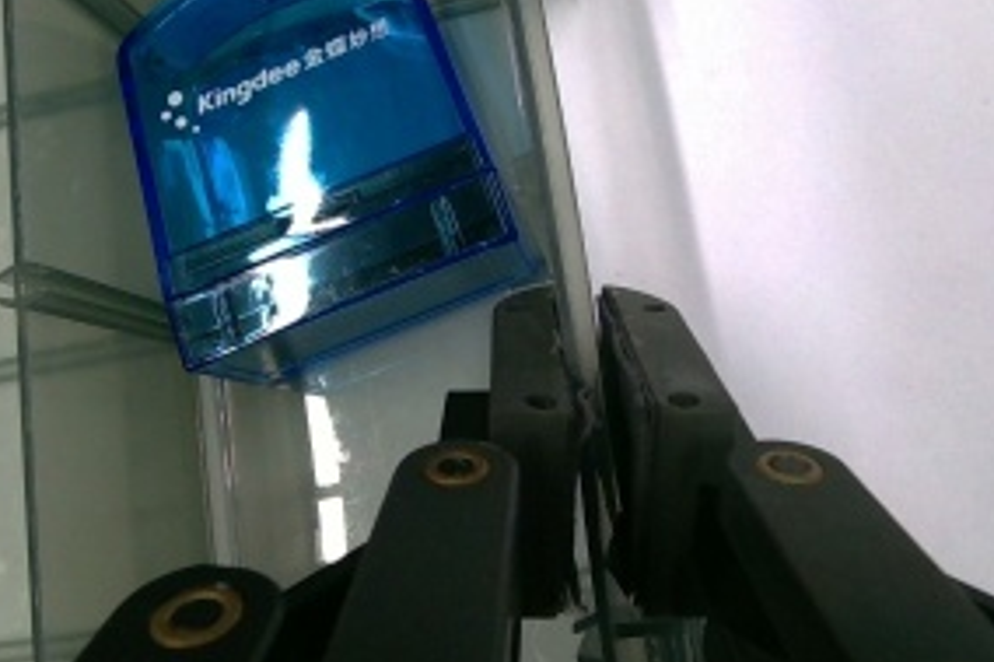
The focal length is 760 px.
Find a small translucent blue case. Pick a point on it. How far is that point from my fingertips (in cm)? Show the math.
Where the fingertips would meet: pixel (596, 367), depth ≈ 11.2 cm
Small translucent blue case: pixel (330, 218), depth ≈ 10.3 cm
Forward = object depth - fingertip depth = 10.3 - 11.2 = -0.9 cm
Right of the fingertips ≈ -3.7 cm
Down from the fingertips ≈ -2.0 cm
Distance = √(forward² + right² + down²) = √((-0.9)² + (-3.7)² + (-2.0)²) = 4.3 cm
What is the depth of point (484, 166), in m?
0.101
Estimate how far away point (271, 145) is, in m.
0.106
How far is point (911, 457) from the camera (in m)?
0.111
